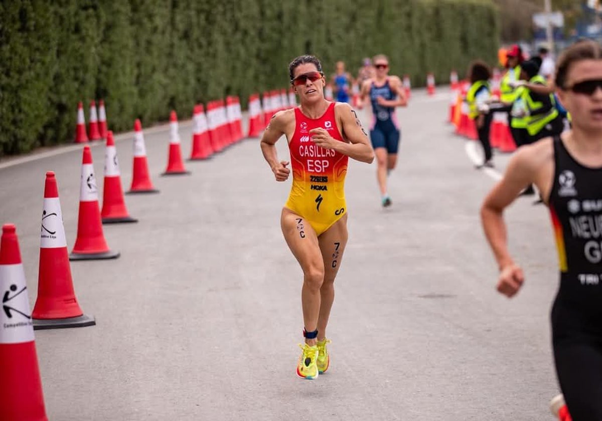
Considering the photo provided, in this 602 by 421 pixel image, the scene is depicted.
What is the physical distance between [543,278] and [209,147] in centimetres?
1423

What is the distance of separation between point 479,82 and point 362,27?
34.5 meters

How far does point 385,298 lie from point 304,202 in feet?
8.95

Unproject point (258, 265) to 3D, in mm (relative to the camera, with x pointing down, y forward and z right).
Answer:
(526, 12242, -402)

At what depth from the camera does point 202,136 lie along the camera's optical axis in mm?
24359

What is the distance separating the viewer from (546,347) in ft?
28.4

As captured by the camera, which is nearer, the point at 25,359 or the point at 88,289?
the point at 25,359

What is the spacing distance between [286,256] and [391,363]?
15.6 ft

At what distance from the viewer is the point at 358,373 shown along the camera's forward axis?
795 centimetres

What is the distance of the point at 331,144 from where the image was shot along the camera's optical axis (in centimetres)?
768

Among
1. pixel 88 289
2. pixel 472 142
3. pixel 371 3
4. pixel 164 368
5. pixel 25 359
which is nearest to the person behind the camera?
pixel 25 359

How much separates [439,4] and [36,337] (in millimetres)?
62180

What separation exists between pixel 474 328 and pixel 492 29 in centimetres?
7105

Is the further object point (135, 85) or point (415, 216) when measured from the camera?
point (135, 85)

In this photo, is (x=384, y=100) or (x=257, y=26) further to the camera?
(x=257, y=26)

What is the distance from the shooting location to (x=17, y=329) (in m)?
6.36

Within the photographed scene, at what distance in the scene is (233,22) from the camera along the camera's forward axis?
1564 inches

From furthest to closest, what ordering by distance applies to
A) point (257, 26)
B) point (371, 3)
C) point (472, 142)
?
point (371, 3) → point (257, 26) → point (472, 142)

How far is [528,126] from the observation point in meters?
17.4

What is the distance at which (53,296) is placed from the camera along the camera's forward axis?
9438 mm

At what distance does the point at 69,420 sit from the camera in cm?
685

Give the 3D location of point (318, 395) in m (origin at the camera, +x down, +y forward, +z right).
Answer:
(1.06, 7.41, 0.10)

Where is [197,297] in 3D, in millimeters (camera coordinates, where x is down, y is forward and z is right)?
(718, 10641, -850)
